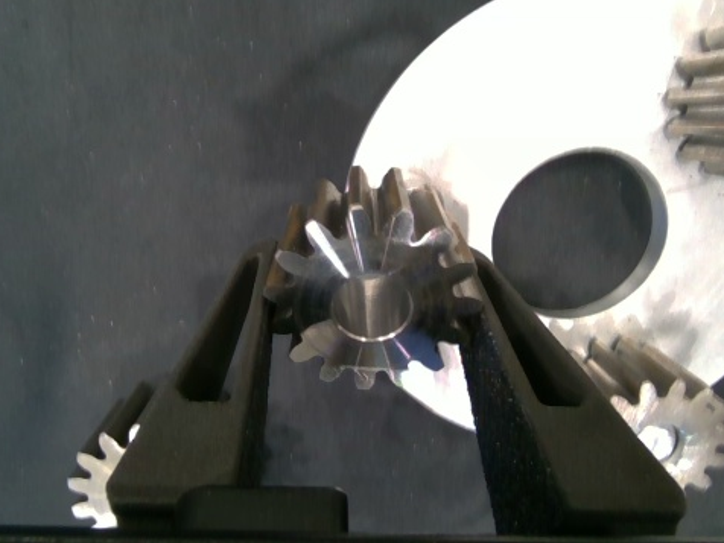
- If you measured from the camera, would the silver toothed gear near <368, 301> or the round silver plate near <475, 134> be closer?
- the silver toothed gear
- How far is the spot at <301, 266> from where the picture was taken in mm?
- 99 mm
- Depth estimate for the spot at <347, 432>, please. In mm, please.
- 176 mm
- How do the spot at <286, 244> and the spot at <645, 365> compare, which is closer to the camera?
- the spot at <286, 244>
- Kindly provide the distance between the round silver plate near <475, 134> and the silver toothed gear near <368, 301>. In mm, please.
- 67 mm
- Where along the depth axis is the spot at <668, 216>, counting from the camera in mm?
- 154 mm
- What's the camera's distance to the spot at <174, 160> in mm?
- 144 mm
